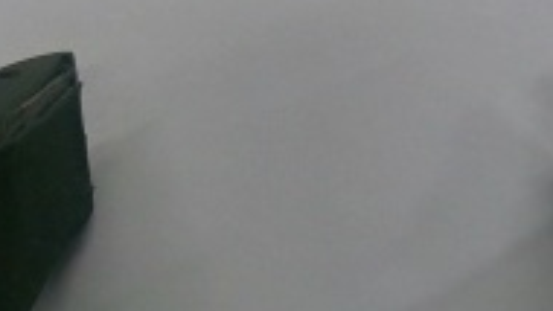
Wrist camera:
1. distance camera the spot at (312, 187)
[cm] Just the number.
10.2
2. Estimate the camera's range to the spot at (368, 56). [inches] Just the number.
4.5
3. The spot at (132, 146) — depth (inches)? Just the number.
4.2
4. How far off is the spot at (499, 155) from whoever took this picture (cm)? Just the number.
10.5
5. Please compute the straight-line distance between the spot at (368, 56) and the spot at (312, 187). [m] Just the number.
0.029
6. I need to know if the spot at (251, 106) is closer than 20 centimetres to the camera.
yes
